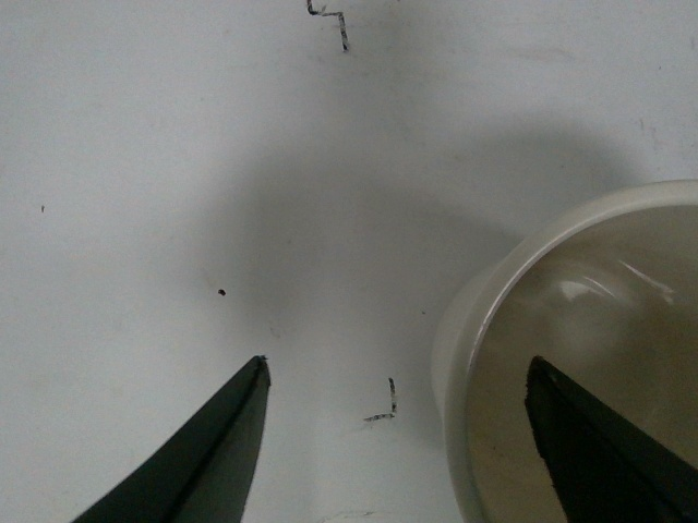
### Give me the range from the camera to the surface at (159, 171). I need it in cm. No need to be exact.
~17 cm.

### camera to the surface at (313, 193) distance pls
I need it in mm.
~167 mm.

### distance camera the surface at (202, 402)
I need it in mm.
~161 mm.

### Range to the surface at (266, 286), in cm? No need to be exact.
~16 cm.

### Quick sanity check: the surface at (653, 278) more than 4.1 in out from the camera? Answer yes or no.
Yes.

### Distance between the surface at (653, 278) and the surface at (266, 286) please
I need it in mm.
~132 mm.

